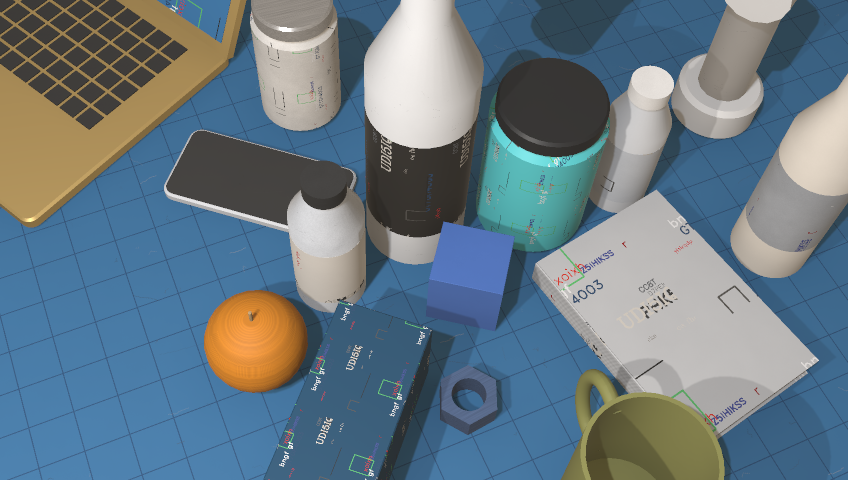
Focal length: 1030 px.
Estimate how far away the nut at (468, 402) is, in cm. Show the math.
Physical size ~ 4.8 cm
Opposite edges: (468, 365), (468, 434)
Size in pixels = 434 - 365 = 69 px
Depth = focal length * physical size / size in pixels = 1030 * 4.8 / 69 = 71.7 cm
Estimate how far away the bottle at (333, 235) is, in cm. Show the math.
Physical size ~ 5.0 cm
Opposite edges: (290, 237), (364, 234)
Size in pixels = sqrt((364 - 290)**2 + (237 - 234)**2) = 74 px
Depth = focal length * physical size / size in pixels = 1030 * 5.0 / 74 = 69.6 cm
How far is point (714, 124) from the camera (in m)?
0.844
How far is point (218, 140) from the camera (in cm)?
83.2
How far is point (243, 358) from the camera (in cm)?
68.1
